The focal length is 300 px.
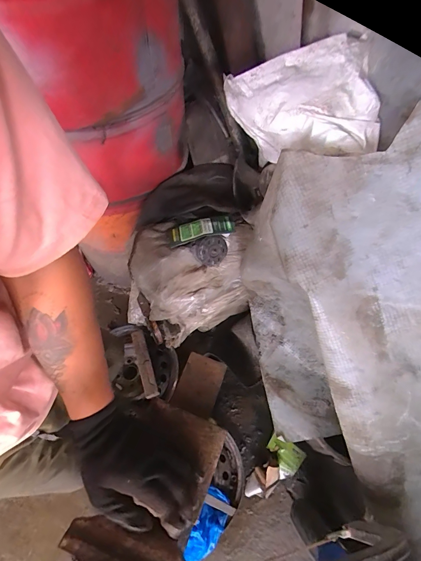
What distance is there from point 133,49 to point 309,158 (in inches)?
17.25

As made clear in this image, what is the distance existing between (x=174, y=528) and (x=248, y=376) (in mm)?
945

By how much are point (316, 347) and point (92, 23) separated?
1029 millimetres

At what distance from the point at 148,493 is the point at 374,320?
632mm

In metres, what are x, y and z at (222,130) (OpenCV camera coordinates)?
(0.046, -0.563, 1.147)

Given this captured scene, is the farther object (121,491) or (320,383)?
(320,383)

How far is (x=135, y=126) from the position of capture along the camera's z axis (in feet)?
2.683

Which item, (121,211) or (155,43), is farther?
(121,211)

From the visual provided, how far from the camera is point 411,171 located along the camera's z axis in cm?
62.6

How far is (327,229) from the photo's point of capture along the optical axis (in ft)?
2.229

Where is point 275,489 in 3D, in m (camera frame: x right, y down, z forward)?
(0.247, 0.799, 1.163)

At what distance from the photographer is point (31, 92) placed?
8.22 inches

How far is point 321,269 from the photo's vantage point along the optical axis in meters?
0.678

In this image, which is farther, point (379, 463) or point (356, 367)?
point (379, 463)

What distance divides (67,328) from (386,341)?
729 mm

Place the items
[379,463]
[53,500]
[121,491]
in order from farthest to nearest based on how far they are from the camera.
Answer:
[53,500] → [379,463] → [121,491]

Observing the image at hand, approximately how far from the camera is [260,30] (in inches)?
37.95

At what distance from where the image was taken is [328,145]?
2.468 ft

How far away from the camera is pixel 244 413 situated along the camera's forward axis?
4.278ft

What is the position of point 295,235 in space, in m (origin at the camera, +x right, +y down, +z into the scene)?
(0.188, -0.101, 0.679)

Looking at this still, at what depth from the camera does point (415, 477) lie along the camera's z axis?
0.829 m

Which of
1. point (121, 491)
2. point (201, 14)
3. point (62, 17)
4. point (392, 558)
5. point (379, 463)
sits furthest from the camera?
point (201, 14)

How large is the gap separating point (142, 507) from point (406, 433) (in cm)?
73.7
